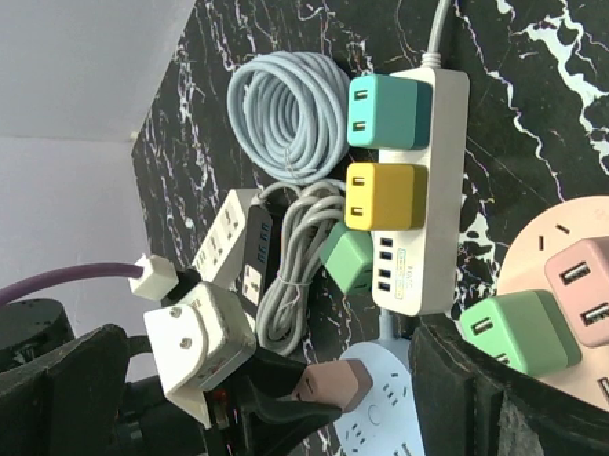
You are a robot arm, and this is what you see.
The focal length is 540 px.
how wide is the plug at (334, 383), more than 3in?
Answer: no
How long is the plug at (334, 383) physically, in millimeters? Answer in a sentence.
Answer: Measured along its longest side, the plug at (334, 383) is about 50mm.
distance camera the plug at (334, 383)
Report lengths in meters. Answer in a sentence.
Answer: In camera coordinates, the plug at (334, 383) has a depth of 0.382m.
